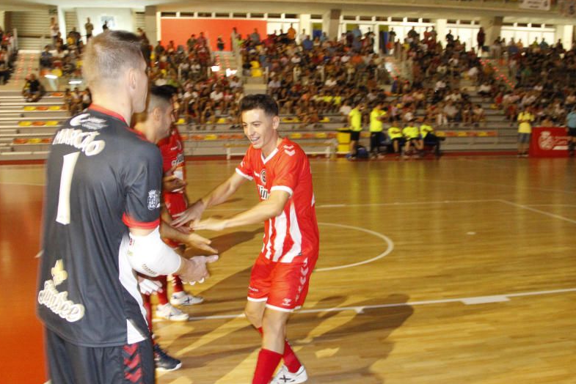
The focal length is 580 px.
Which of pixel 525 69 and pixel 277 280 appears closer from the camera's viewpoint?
pixel 277 280

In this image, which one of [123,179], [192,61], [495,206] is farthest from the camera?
[192,61]

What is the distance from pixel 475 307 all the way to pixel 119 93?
4.21 m

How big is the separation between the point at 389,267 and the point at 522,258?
5.61ft

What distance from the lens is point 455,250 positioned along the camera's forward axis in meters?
7.36

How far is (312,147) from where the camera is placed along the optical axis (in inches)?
779

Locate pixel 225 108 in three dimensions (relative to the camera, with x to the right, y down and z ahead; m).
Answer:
(-2.27, -3.04, 21.09)

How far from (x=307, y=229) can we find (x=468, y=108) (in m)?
20.7

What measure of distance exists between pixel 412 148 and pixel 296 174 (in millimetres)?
16630

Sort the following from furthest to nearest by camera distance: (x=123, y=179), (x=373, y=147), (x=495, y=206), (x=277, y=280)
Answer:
(x=373, y=147) > (x=495, y=206) > (x=277, y=280) > (x=123, y=179)

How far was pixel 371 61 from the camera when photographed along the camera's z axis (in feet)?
79.9

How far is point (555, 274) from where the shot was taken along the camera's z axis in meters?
6.25

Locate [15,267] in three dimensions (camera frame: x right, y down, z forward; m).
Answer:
(-3.08, 0.86, 6.54)

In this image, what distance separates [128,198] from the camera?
193 cm

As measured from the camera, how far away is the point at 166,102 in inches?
157

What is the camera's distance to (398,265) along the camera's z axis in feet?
21.8

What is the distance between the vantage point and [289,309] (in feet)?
11.2

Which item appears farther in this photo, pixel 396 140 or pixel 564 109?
pixel 564 109

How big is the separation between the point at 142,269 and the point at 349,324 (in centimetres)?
317

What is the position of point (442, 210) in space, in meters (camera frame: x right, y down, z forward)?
(2.70, 0.33, 10.01)

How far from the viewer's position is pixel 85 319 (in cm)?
199

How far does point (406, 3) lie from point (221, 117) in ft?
36.7
